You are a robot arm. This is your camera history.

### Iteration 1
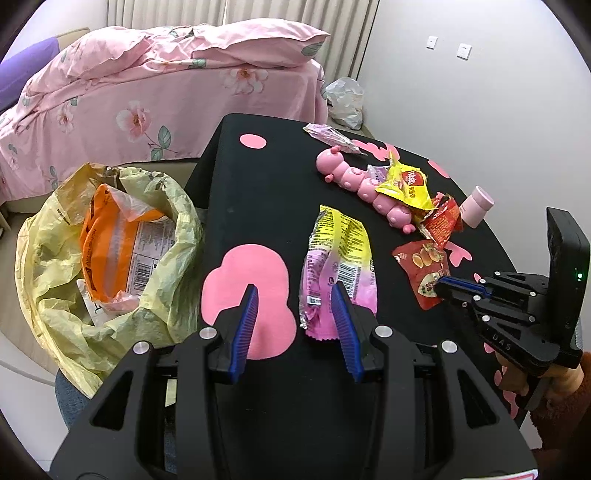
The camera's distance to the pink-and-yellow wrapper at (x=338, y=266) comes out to 17.9 centimeters.
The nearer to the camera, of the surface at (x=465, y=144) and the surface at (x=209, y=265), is the surface at (x=209, y=265).
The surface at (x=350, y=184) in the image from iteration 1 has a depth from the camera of 26.0 centimeters.
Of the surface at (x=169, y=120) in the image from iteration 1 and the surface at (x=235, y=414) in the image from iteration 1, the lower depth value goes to the surface at (x=235, y=414) in the image from iteration 1.

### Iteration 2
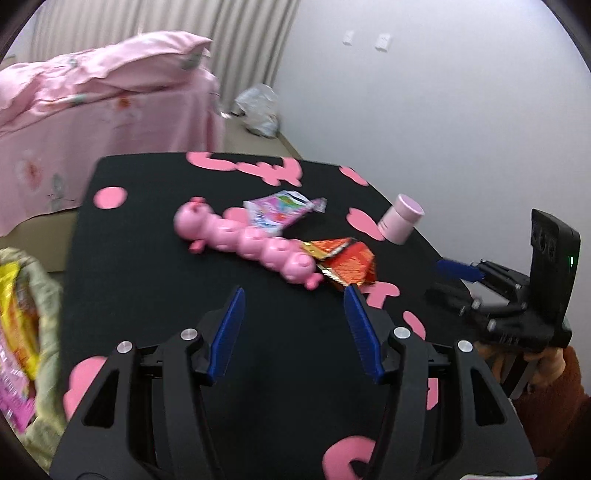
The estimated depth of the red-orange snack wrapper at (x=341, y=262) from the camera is 22.4 centimeters.
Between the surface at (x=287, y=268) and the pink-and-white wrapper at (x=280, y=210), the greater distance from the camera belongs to the pink-and-white wrapper at (x=280, y=210).

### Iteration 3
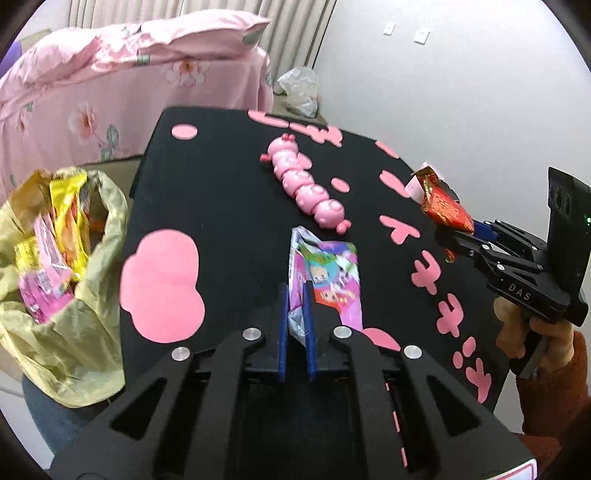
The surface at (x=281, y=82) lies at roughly 159.0 centimeters from the camera.
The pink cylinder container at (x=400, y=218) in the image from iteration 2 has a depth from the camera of 32.0 centimeters.
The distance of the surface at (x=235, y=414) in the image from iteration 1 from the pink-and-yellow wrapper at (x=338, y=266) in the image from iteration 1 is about 13.3 centimeters.
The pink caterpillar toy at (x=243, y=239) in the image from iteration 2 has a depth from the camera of 19.9 centimeters.
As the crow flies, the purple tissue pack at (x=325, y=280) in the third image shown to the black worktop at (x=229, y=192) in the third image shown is 13.2 centimeters.
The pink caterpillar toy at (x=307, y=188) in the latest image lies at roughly 22.8 centimeters from the camera.
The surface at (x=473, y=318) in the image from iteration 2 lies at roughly 13.0 centimeters from the camera.
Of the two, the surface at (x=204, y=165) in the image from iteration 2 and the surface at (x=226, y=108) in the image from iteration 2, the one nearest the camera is the surface at (x=204, y=165) in the image from iteration 2.
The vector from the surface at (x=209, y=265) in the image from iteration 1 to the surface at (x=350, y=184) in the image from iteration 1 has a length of 18.4 centimeters.
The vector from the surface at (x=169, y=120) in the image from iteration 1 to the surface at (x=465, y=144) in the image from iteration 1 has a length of 113.6 centimeters.
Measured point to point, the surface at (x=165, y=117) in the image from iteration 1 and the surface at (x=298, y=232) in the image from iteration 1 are 51.8 centimeters apart.
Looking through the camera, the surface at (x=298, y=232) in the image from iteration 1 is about 20.5 centimeters away.
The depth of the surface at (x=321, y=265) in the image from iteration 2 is 21.5 centimeters.
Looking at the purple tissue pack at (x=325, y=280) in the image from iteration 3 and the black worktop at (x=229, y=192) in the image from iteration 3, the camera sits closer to the purple tissue pack.
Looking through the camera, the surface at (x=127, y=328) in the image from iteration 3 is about 10.8 centimeters away.
